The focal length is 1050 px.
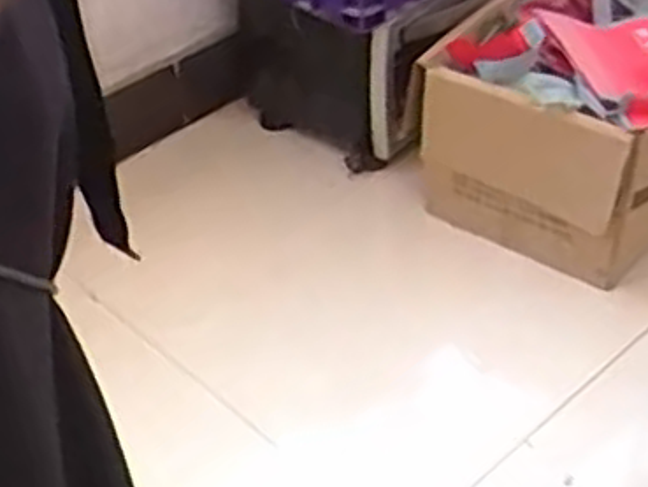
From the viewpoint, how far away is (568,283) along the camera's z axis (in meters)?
1.43

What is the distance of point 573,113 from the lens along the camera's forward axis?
49.86 inches

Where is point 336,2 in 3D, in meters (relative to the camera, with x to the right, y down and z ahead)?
(0.015, -0.308, 1.342)

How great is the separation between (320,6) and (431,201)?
0.33 metres

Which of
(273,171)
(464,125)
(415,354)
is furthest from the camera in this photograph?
(273,171)

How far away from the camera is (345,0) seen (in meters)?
1.33

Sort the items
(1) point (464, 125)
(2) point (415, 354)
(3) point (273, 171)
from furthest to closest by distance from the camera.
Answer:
(3) point (273, 171)
(2) point (415, 354)
(1) point (464, 125)

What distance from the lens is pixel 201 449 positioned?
1208 mm

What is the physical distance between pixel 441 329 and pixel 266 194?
1.239 feet

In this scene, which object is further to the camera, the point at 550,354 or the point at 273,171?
the point at 273,171

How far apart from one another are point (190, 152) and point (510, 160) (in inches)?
23.02

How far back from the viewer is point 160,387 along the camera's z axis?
4.178 ft

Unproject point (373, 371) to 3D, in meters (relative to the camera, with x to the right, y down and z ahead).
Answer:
(0.071, 0.186, 1.527)

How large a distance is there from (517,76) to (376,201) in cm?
36.4

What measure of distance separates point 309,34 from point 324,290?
1.308 ft

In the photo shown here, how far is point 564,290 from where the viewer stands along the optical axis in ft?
4.69

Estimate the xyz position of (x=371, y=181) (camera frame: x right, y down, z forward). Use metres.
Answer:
(0.072, -0.094, 1.598)

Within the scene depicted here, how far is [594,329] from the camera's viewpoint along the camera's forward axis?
1.41 meters

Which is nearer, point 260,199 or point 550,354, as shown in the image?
point 550,354

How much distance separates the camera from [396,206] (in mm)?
1574

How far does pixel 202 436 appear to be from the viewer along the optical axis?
1221 millimetres

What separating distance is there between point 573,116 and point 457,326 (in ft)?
1.23
